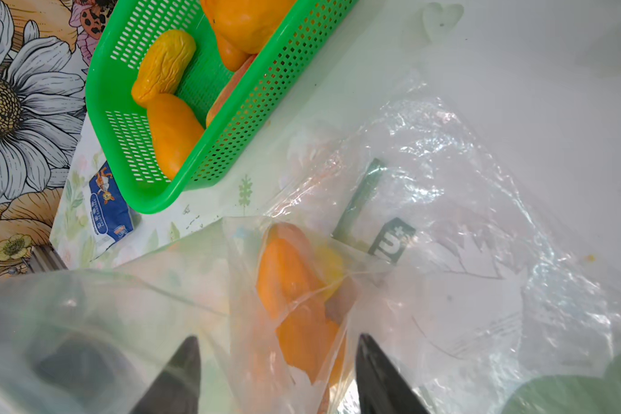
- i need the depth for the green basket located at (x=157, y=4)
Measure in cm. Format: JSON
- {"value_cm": 41.1}
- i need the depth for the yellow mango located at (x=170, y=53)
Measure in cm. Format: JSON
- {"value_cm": 41.4}
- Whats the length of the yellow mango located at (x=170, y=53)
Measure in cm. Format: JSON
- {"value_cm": 11.5}
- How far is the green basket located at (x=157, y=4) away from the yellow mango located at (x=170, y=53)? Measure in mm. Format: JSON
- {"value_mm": 63}
